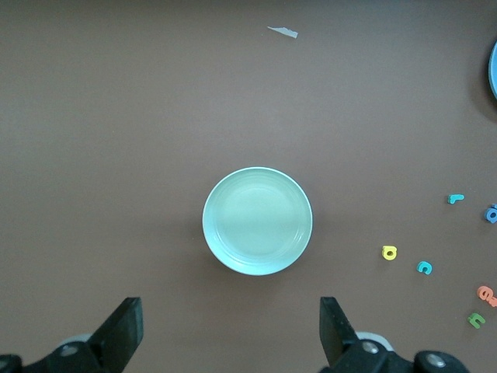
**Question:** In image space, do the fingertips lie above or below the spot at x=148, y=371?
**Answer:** above

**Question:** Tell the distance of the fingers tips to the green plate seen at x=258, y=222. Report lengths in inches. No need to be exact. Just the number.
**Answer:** 16

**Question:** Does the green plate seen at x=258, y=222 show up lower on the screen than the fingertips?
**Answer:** no

